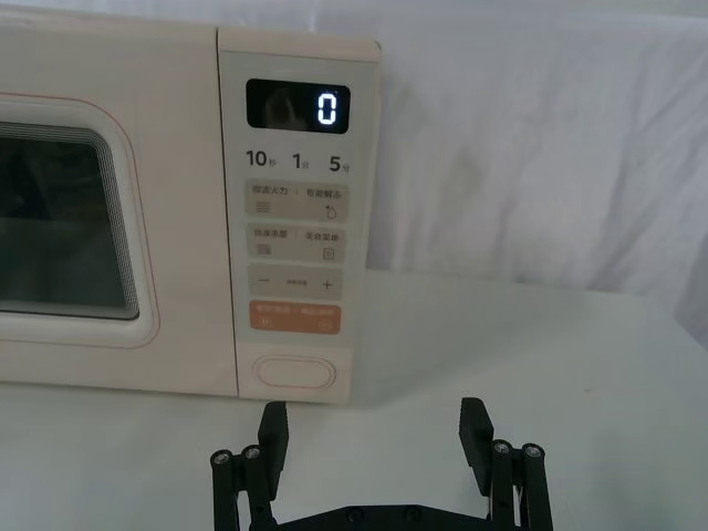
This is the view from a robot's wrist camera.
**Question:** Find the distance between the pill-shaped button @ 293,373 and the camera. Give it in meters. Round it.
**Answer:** Approx. 0.34 meters

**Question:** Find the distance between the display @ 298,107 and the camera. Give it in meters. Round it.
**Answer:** Approx. 0.25 meters

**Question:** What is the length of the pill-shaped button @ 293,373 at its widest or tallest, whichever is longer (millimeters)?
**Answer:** Approx. 64 millimeters

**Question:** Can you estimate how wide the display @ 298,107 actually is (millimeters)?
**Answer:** Approx. 26 millimeters

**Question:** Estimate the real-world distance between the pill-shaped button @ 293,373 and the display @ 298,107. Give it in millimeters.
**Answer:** Approx. 199 millimeters

